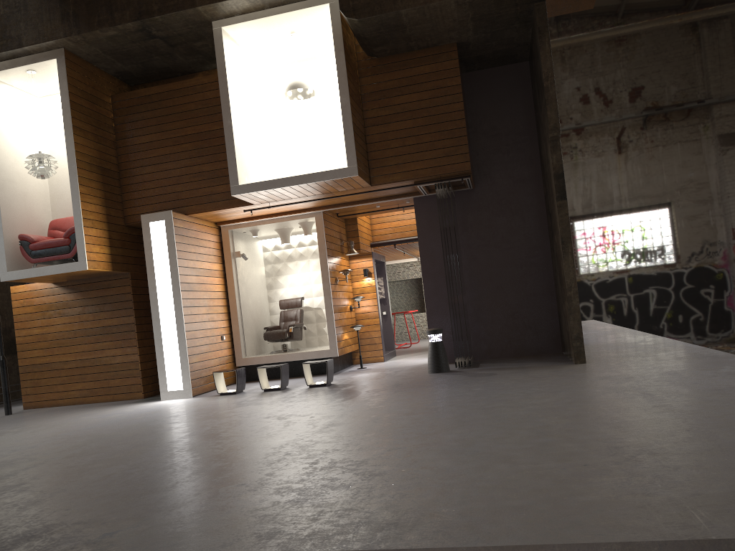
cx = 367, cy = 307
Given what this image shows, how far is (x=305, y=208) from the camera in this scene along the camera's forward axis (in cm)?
1151

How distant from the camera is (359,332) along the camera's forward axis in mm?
13325

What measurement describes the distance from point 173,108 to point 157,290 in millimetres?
3167

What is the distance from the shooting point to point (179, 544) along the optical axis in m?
3.18

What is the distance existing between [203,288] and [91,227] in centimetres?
207

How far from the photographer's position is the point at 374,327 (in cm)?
1326

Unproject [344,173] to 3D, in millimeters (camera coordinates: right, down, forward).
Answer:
(-331, -1964, 9312)

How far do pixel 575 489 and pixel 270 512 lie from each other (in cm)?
166

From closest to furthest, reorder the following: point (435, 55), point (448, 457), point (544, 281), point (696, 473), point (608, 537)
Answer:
point (608, 537), point (696, 473), point (448, 457), point (435, 55), point (544, 281)

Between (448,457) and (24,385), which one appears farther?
(24,385)

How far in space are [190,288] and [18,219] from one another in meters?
3.09

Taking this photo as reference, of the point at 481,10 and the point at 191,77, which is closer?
the point at 481,10

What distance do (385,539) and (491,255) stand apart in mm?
8742

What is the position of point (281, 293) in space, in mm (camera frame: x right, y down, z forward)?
(-1852, -304, 13613)

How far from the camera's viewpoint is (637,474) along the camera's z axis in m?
3.49

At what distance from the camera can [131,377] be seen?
11133 millimetres

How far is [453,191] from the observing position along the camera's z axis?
10872mm

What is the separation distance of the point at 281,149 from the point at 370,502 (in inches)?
348

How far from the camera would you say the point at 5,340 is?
13828 millimetres

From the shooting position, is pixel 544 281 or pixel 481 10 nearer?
pixel 481 10

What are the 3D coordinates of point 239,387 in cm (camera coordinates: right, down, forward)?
(-205, 128, 1019)

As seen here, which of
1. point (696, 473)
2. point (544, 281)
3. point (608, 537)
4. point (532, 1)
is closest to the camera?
point (608, 537)

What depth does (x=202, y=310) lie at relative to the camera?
36.3 ft
